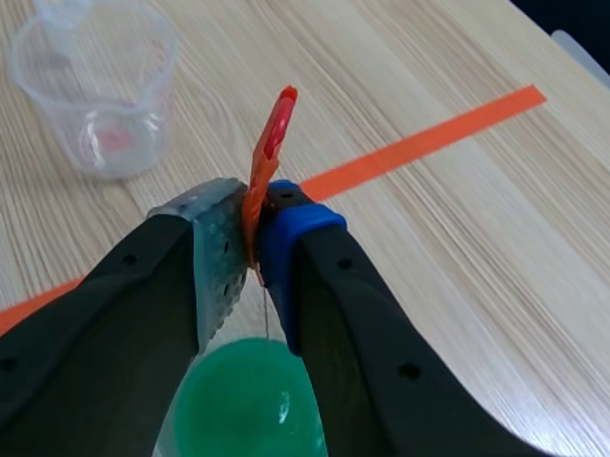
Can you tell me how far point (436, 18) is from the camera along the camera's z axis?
0.478 meters

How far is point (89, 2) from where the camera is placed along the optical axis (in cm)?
32.6

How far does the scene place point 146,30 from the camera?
0.329m

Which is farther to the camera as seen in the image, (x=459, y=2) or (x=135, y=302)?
(x=459, y=2)

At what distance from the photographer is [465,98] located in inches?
17.00

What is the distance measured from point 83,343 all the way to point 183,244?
31mm

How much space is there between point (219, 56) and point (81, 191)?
0.158 metres

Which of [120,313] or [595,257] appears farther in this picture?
[595,257]

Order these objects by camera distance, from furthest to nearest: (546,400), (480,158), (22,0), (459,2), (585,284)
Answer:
(459,2), (22,0), (480,158), (585,284), (546,400)

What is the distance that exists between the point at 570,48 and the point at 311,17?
11.15 inches

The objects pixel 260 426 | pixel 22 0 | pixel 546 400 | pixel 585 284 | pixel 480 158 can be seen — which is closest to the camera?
pixel 260 426

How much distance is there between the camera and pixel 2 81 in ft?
1.292

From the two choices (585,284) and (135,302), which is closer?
(135,302)

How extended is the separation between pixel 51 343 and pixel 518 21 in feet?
1.715

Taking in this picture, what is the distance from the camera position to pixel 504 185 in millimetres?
391

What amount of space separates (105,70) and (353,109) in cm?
18.7

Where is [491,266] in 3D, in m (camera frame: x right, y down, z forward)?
(0.123, 0.025, 0.357)

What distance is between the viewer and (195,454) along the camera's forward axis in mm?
274

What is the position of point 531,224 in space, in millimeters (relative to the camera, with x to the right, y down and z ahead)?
(158, -3, 377)

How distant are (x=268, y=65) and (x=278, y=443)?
0.284m

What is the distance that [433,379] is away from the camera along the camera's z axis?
0.218 feet

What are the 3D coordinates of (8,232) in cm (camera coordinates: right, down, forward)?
(-18.5, 0.3, 33.5)

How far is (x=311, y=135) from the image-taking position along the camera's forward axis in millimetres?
398
